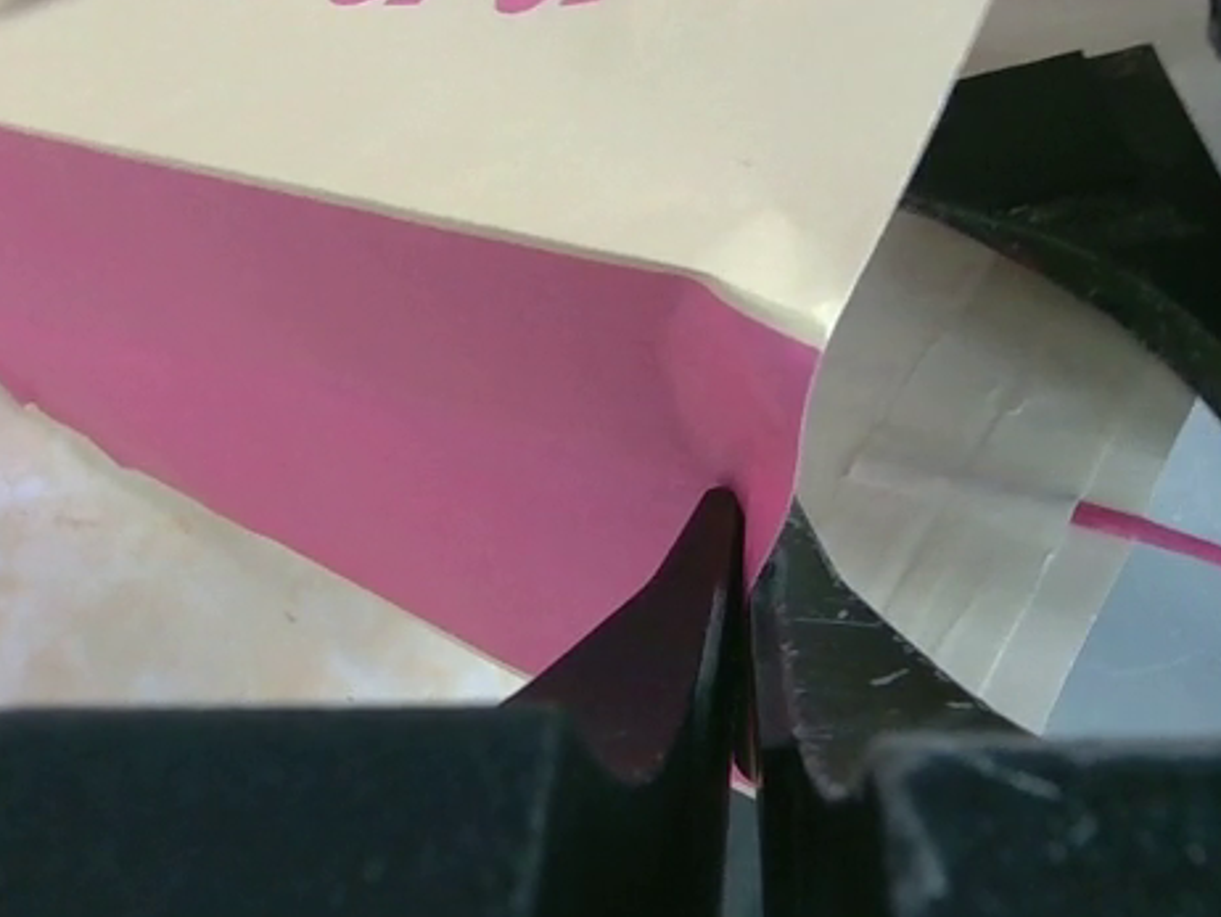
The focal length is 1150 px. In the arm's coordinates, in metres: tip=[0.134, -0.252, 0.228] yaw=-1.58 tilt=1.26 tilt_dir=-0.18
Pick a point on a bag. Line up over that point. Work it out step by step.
Bag: pixel (466, 260)
Where the gripper would land: (400, 661)
Gap right in the picture ≈ -0.042 m, ignoring height (the point only appears right of the landing spot because of the viewpoint)
Gap up in the picture ≈ 0.022 m
Picture right, in the arm's axes = (cos(yaw), sin(yaw)) = (cos(-1.58), sin(-1.58)) = (-0.009, -1.000)
Picture up, in the arm's axes = (-sin(yaw), cos(yaw)) = (1.000, -0.009)
Move = gap right · picture right + gap up · picture up = -0.042 · (-0.009, -1.000) + 0.022 · (1.000, -0.009) = (0.022, 0.042) m
New position = tip + move = (0.134, -0.252) + (0.022, 0.042) = (0.156, -0.210) m
Distance to move = √(0.022² + 0.042²) = 0.047 m
Lined up before moving (within 0.02 m)? 0.047 ≥ 0.02, so no
